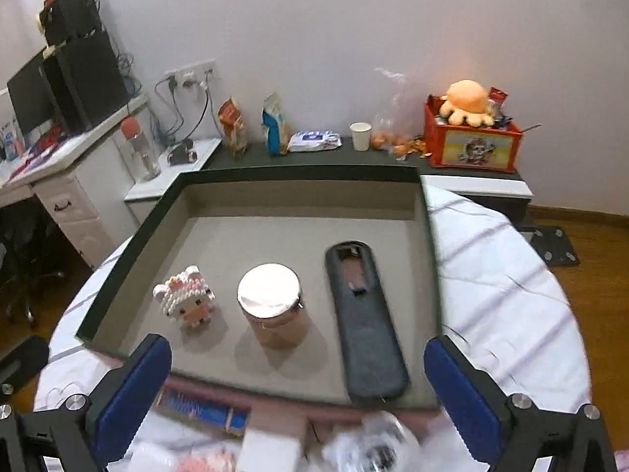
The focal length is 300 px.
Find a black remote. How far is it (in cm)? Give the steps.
Location: (364, 322)
Endpoints: (337, 331), (391, 316)
Size in pixels = √((391 - 337)² + (331 - 316)²) = 56 px
Physical size ≈ 4.3 cm
Depth = focal length × physical size / size in pixels = 300 × 4.3 / 56 = 23.0 cm
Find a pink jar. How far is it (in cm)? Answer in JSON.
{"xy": [271, 307], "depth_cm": 20.1}
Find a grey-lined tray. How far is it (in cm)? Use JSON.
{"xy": [253, 198], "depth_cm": 34.9}
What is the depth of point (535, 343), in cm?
18.8
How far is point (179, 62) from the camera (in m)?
0.975
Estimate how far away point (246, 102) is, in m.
1.079
